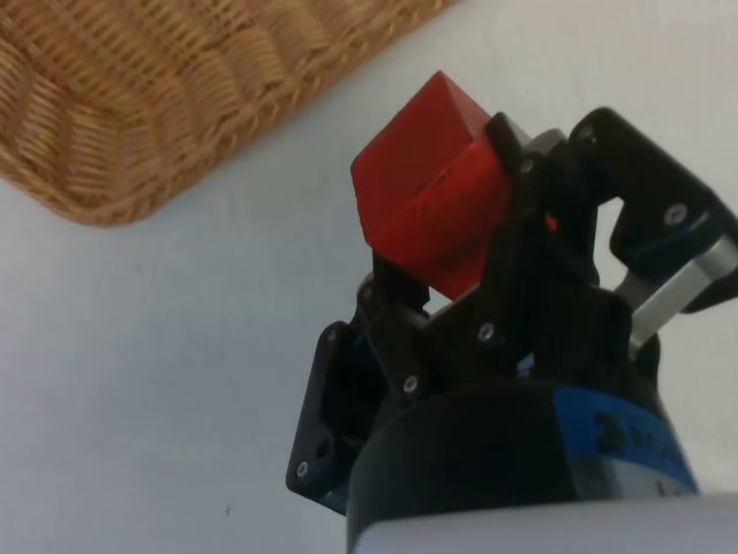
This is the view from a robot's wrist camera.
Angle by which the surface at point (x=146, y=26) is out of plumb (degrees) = 88°
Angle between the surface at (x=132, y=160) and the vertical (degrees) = 25°
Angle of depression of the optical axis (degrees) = 53°
